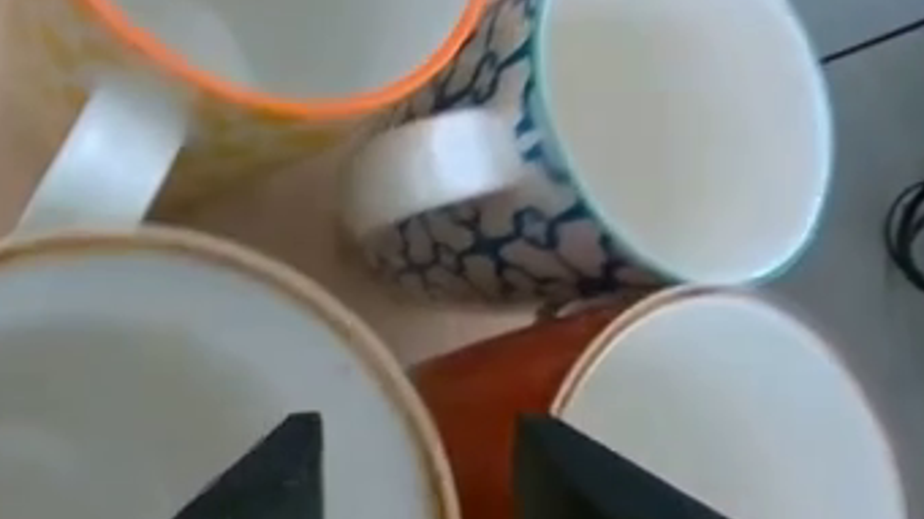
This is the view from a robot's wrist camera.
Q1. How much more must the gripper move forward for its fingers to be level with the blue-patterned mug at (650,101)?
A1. 91 mm.

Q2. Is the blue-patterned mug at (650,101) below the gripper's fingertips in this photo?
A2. No.

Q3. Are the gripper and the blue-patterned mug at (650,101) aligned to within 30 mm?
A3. No.

